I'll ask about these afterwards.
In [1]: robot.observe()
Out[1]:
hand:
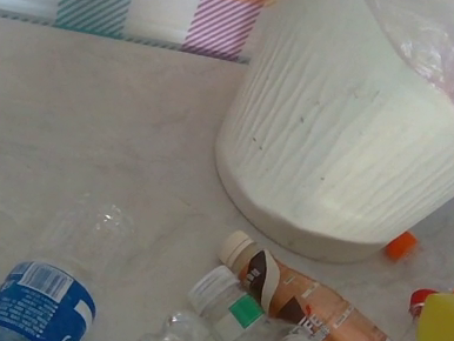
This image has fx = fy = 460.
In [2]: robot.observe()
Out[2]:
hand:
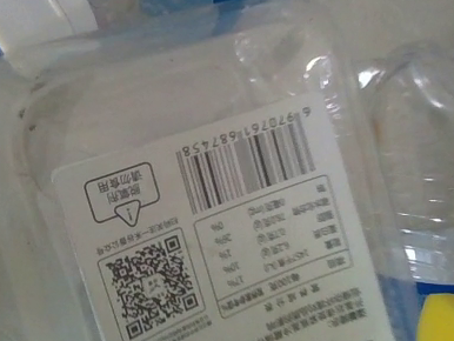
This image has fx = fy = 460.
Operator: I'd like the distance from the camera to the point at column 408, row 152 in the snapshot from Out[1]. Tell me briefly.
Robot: Roughly 13.6 in.
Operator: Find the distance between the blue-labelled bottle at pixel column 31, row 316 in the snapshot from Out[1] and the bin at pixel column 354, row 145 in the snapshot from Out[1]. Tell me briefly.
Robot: Looks like 9.9 in.
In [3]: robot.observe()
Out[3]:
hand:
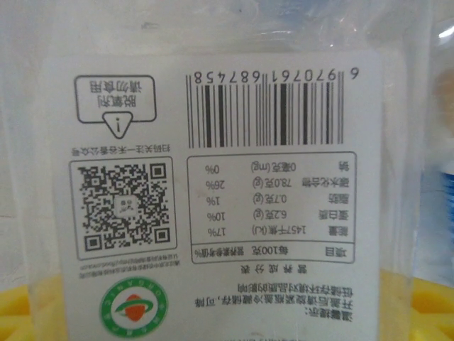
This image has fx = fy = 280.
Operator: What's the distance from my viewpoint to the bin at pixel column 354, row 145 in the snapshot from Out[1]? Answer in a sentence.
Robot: The camera is 14.0 in from the bin at pixel column 354, row 145 in the snapshot from Out[1].
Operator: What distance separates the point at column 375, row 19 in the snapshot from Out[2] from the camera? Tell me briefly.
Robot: It's about 6.8 in away.
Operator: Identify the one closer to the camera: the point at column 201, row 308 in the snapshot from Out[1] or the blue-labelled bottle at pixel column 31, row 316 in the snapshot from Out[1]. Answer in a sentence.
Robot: The blue-labelled bottle at pixel column 31, row 316 in the snapshot from Out[1] is closest.
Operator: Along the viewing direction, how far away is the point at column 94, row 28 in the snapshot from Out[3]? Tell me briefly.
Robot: It's 4.7 in away.
